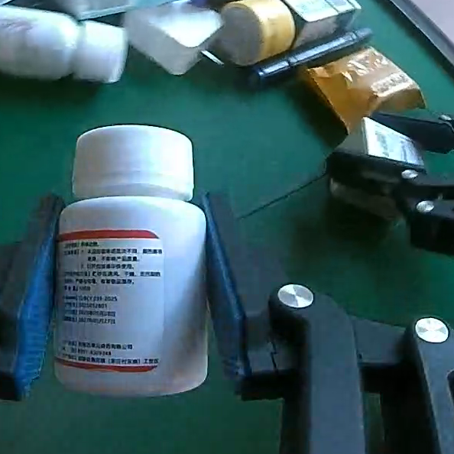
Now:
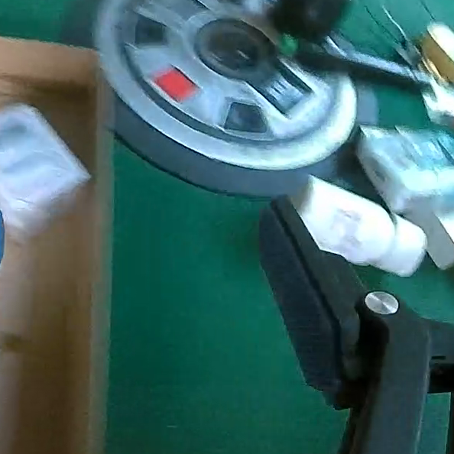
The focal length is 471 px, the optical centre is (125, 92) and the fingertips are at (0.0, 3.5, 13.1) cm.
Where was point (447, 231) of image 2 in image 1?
[157, 29]
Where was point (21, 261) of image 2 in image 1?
out of view
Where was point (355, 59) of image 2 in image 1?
out of view
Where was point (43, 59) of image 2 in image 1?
out of view
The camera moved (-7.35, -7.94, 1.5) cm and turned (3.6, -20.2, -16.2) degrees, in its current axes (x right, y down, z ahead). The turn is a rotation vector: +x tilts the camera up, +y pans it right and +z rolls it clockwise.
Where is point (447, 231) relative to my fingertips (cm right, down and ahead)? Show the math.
Match in image 1: (157, 29)
Lens distortion: too large to triangulate
Depth by eye ≈ 21.5 cm
Right of the camera ≈ 18.4 cm
Down from the camera ≈ 8.0 cm
From the fingertips = (right, down, depth) − fingertips = (18.4, 8.0, 21.5) − (0.0, 3.5, 13.1) = (18.4, 4.5, 8.4) cm
If I closed now, would that point be between the fingertips? no
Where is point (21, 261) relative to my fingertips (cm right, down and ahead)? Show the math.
Match in image 1: out of view, so can't triangulate
Depth by eye ≈ 18.9 cm
Right of the camera ≈ -4.5 cm
Down from the camera ≈ 7.2 cm
From the fingertips = (right, down, depth) − fingertips = (-4.5, 7.2, 18.9) − (0.0, 3.5, 13.1) = (-4.5, 3.7, 5.8) cm
If I closed now, would that point be between the fingertips? no
